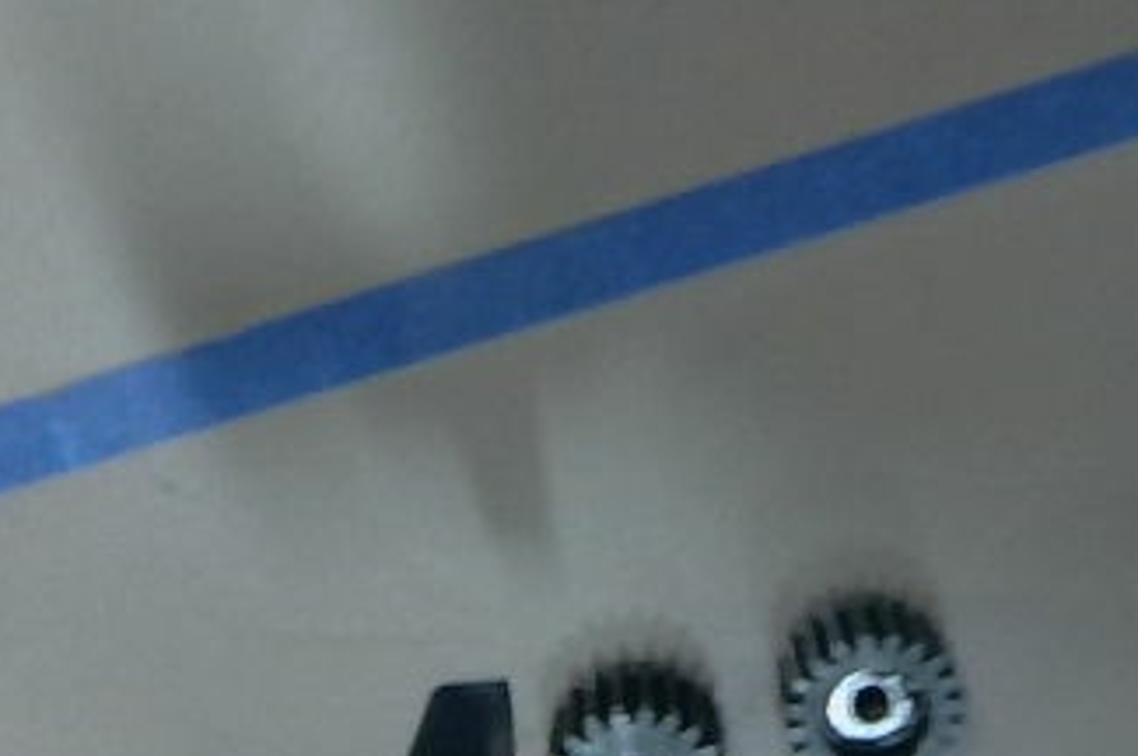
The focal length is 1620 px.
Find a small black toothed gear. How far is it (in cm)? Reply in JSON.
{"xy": [866, 673], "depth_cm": 19.7}
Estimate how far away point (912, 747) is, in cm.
20.0
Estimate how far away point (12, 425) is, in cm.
18.6
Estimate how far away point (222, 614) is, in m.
0.192
